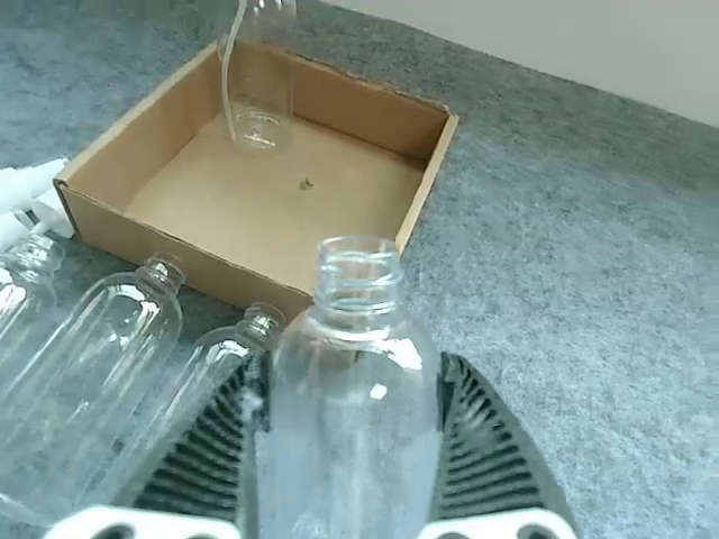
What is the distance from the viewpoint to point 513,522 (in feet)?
0.239

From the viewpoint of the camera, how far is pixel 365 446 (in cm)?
11.3

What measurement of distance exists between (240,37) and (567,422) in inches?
9.95

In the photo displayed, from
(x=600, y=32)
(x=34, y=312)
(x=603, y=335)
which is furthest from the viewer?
(x=600, y=32)

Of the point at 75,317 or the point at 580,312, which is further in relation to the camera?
the point at 580,312

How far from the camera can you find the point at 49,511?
0.604 feet

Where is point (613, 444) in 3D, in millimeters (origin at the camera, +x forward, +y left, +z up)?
(239, -113, -82)

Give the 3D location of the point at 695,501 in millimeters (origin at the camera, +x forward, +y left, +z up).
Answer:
(229, -147, -105)

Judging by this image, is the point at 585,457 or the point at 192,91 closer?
the point at 585,457

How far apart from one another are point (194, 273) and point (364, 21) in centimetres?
29.2

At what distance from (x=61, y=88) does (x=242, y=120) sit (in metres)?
0.116

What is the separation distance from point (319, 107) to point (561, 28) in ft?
0.704

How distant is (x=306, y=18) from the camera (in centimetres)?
41.4

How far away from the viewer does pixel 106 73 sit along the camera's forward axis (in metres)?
0.333

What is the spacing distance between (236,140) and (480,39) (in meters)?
0.235

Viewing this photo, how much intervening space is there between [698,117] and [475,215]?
0.821 ft

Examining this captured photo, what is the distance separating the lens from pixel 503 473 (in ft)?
0.282

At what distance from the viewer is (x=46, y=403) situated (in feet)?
0.676

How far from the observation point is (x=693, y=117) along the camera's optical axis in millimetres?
421

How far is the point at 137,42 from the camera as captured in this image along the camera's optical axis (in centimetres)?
35.7

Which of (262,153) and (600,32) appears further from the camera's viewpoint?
(600,32)

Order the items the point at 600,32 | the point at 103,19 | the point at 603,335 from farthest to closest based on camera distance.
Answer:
the point at 600,32 → the point at 103,19 → the point at 603,335

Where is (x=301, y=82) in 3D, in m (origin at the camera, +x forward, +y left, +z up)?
(0.319, 0.044, 0.118)
